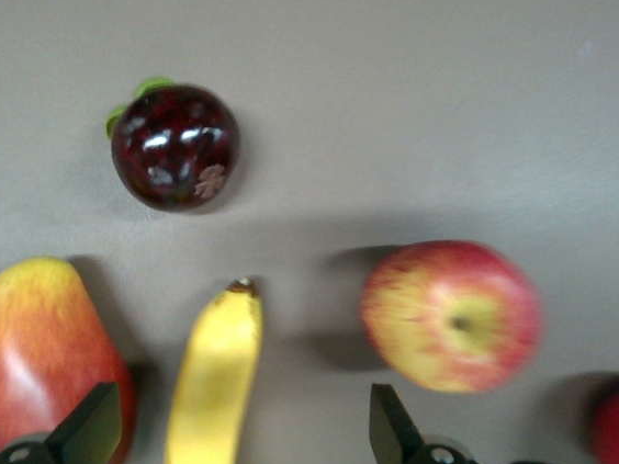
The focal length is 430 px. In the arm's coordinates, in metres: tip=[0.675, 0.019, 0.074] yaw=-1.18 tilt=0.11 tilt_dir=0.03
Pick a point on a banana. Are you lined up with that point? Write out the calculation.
Banana: at (217, 370)
Where the gripper would land: (247, 374)
Offset right in the image ~ -0.014 m
Offset up in the image ~ 0.003 m
Image right, in the arm's axes = (cos(yaw), sin(yaw)) = (cos(-1.18), sin(-1.18)) = (0.381, -0.925)
Image up, in the arm's axes = (-sin(yaw), cos(yaw)) = (0.925, 0.381)
Move = offset right * image right + offset up * image up = -0.014 * (0.381, -0.925) + 0.003 * (0.925, 0.381) = (-0.003, 0.014) m
New position = tip + move = (0.675, 0.019) + (-0.003, 0.014) = (0.672, 0.033) m
Distance to move = sqrt((-0.003)**2 + 0.014**2) = 0.014 m
Lined up (within 0.02 m)? 0.014 < 0.02, so yes
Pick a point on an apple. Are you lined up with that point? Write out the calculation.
Apple: at (451, 315)
Where the gripper would land: (247, 374)
Offset right in the image ~ 0.087 m
Offset up in the image ~ 0.031 m
Image right, in the arm's axes = (cos(yaw), sin(yaw)) = (cos(-1.18), sin(-1.18)) = (0.381, -0.925)
Image up, in the arm's axes = (-sin(yaw), cos(yaw)) = (0.925, 0.381)
Move = offset right * image right + offset up * image up = 0.087 * (0.381, -0.925) + 0.031 * (0.925, 0.381) = (0.062, -0.069) m
New position = tip + move = (0.675, 0.019) + (0.062, -0.069) = (0.737, -0.050) m
Distance to move = sqrt(0.062**2 + (-0.069)**2) = 0.093 m
Lined up (within 0.02 m)? 0.093 >= 0.02, so no
